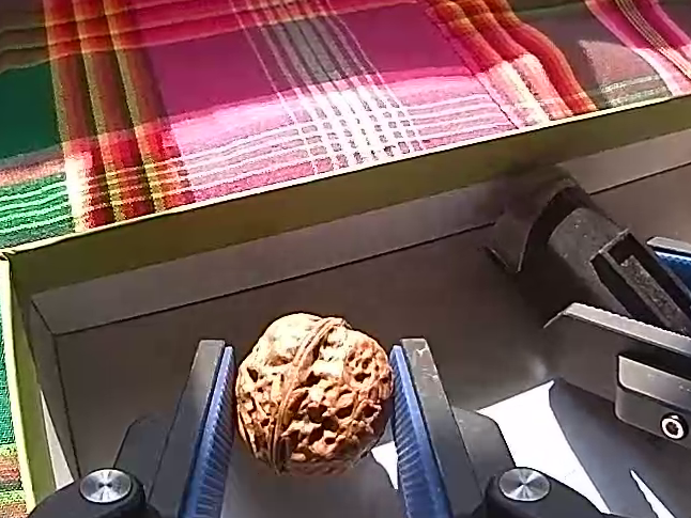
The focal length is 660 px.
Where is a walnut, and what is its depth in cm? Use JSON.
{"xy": [311, 391], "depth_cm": 10.7}
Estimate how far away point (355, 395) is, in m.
0.11
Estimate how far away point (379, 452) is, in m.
0.13
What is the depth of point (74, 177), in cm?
16.6
